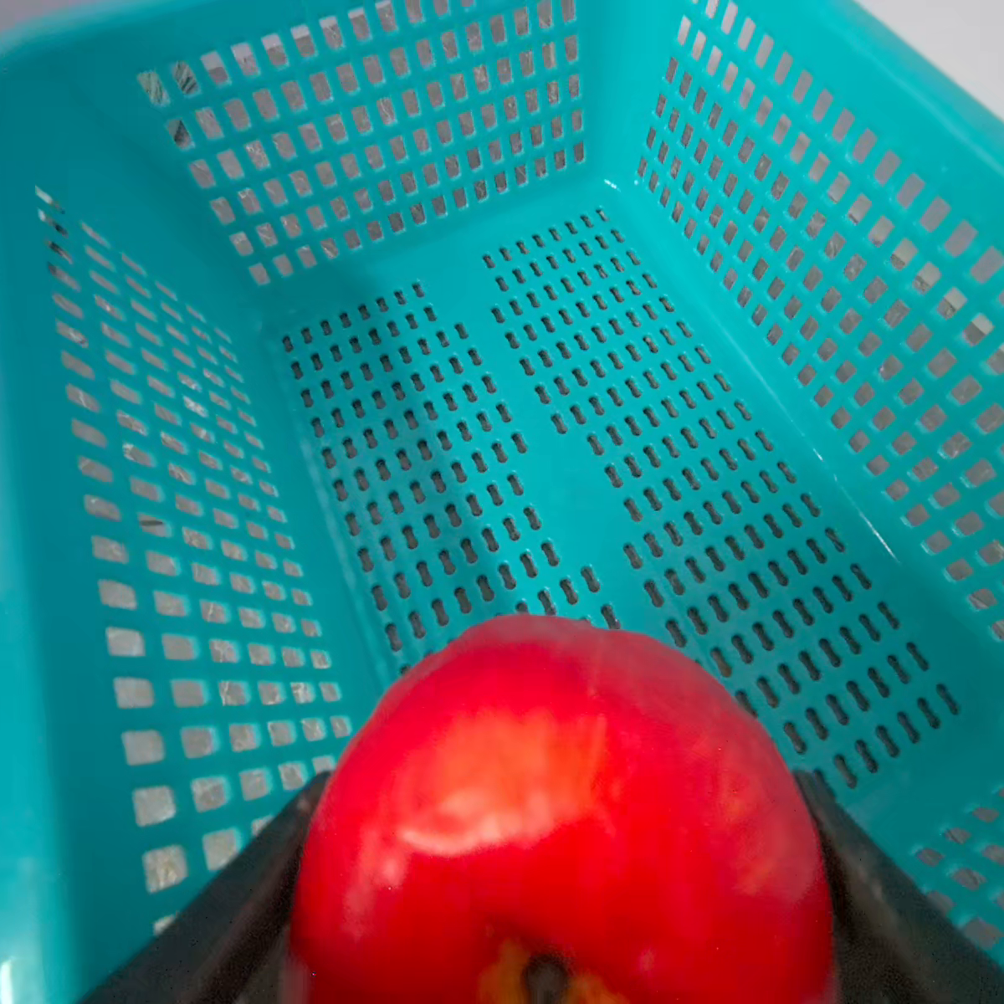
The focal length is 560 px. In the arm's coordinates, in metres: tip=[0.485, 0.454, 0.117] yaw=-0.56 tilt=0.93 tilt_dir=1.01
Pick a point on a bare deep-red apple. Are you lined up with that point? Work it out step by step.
Bare deep-red apple: pixel (566, 818)
Spot straight below the gripper: (557, 809)
Offset right in the picture ~ 0.001 m
Offset up in the picture ~ 0.001 m
Picture right, in the arm's axes = (cos(yaw), sin(yaw)) = (cos(-0.56), sin(-0.56)) = (0.847, -0.531)
Picture up, in the arm's axes = (-sin(yaw), cos(yaw)) = (0.531, 0.847)
Move = offset right * picture right + offset up * picture up = 0.001 * (0.847, -0.531) + 0.001 * (0.531, 0.847) = (0.001, 0.000) m
Target = tip + move = (0.485, 0.454) + (0.001, 0.000) = (0.486, 0.454) m
Distance to move = sqrt(0.001**2 + 0.000**2) = 0.001 m
Lined up (within 0.02 m)? 0.001 < 0.02, so yes
